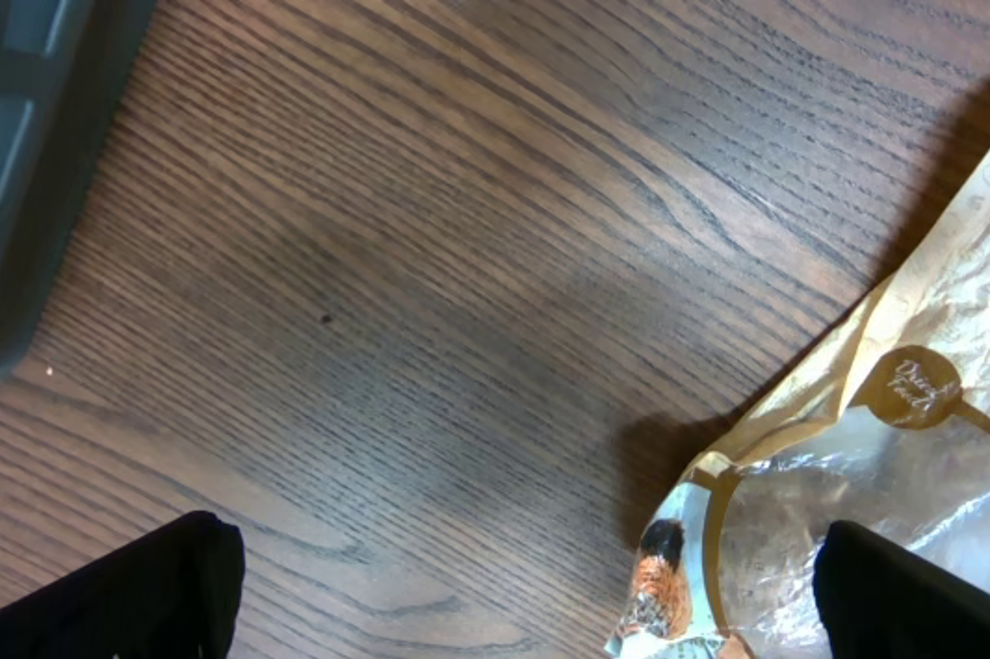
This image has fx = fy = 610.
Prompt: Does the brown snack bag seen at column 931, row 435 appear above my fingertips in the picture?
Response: Yes.

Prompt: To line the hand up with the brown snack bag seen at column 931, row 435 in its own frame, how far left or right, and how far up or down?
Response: It's 0.109 metres right and 0.021 metres down in the gripper's frame.

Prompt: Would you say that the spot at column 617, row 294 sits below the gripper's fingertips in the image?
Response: No.

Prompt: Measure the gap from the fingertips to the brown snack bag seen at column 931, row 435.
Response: Around 0.127 metres, I'd say.

